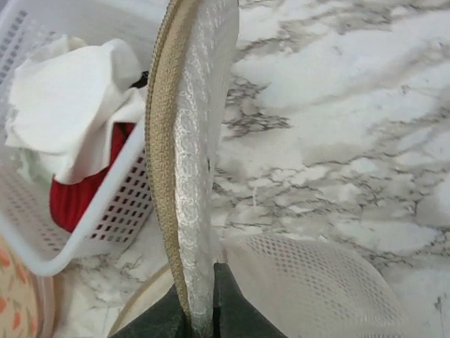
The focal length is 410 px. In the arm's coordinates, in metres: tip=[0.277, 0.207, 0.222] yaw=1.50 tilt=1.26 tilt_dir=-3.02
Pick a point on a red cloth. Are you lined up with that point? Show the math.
Red cloth: at (70, 195)
Spot straight below the gripper: (348, 316)
Gap right in the image ~ -0.260 m
Gap up in the image ~ 0.135 m
Image right, in the arm's axes = (cos(yaw), sin(yaw)) = (cos(1.50), sin(1.50)) = (0.071, 0.997)
Image up, in the arm's axes = (-sin(yaw), cos(yaw)) = (-0.997, 0.071)
Move = gap right * image right + gap up * image up = -0.260 * (0.071, 0.997) + 0.135 * (-0.997, 0.071) = (-0.153, -0.250) m
New position = tip + move = (0.277, 0.207) + (-0.153, -0.250) = (0.124, -0.043) m
Distance to move = sqrt((-0.153)**2 + (-0.250)**2) = 0.293 m
Lined up (within 0.02 m)? 0.293 >= 0.02, so no
